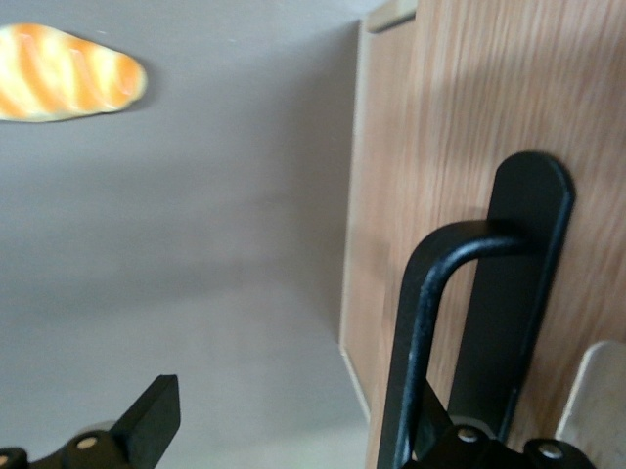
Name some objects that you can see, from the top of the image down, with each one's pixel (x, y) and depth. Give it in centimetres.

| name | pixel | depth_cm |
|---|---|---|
| toy bread loaf | [47, 73] | 26.2 |
| wooden cabinet | [449, 93] | 16.5 |

